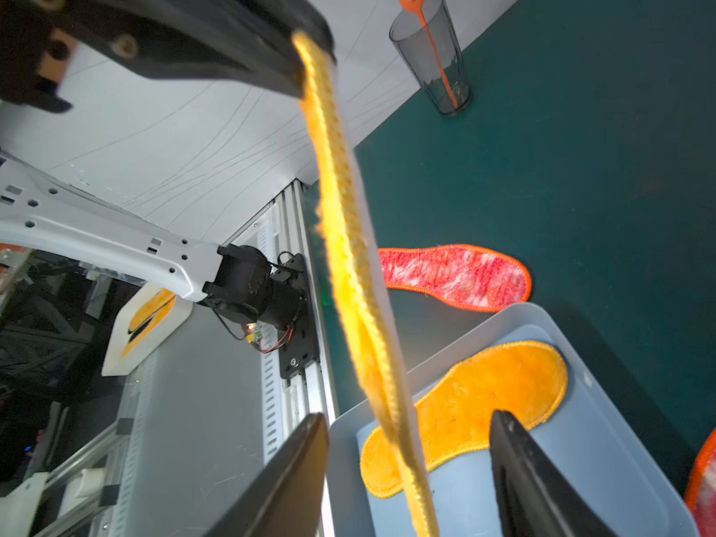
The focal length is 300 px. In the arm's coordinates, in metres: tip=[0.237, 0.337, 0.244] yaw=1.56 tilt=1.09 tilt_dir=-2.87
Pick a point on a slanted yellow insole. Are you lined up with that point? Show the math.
Slanted yellow insole: at (513, 377)
Going straight down, the gripper lands at: (402, 433)
Offset right in the picture ≈ 0.002 m
Offset up in the picture ≈ 0.058 m
Picture right, in the arm's axes = (cos(yaw), sin(yaw)) = (cos(1.56), sin(1.56)) = (0.011, 1.000)
Picture up, in the arm's axes = (-sin(yaw), cos(yaw)) = (-1.000, 0.011)
Move = offset right × picture right + offset up × picture up = 0.002 × (0.011, 1.000) + 0.058 × (-1.000, 0.011) = (-0.058, 0.003) m
New position = tip + move = (0.237, 0.337) + (-0.058, 0.003) = (0.179, 0.340) m
Distance to move = √((-0.058)² + 0.003²) = 0.058 m
Lined up (within 0.02 m)? 0.058 ≥ 0.02, so no
